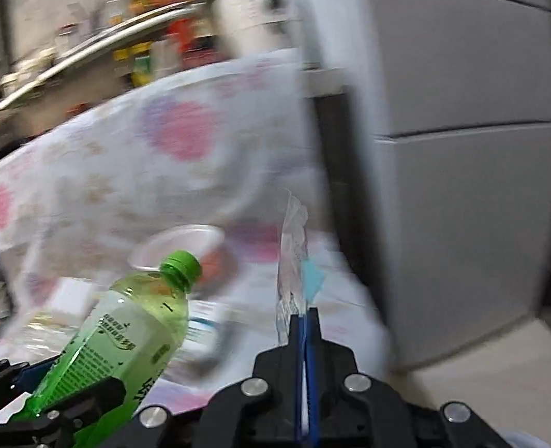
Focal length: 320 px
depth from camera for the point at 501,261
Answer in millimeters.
613 millimeters
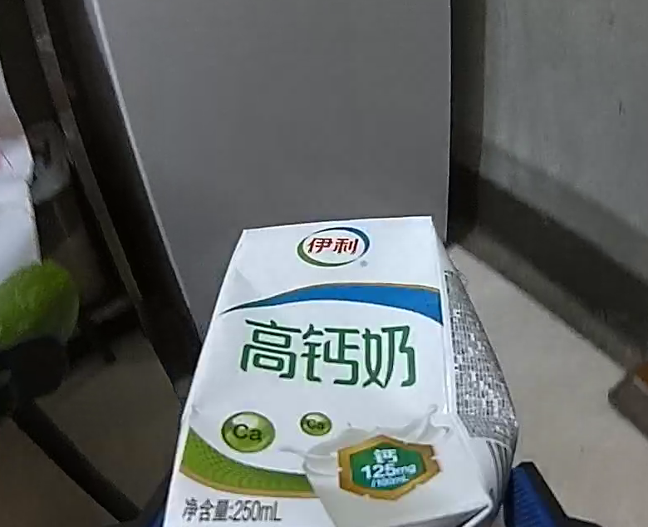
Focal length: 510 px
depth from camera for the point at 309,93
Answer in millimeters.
658 millimeters
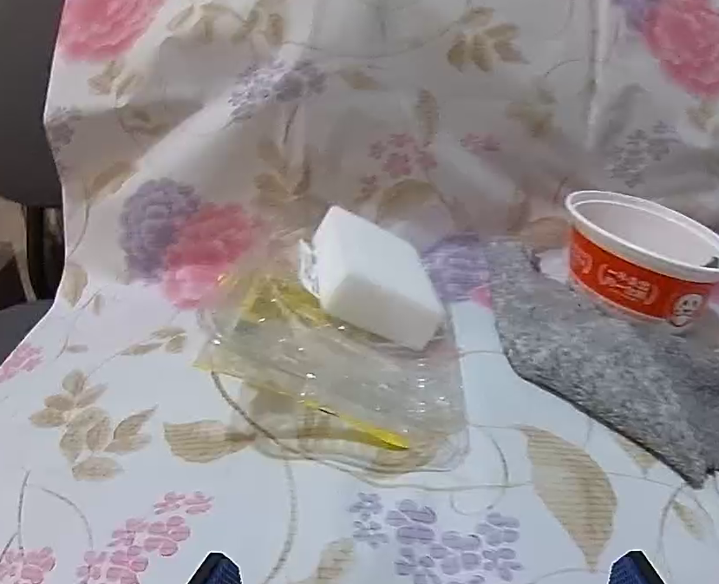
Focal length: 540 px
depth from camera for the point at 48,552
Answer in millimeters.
197 millimeters
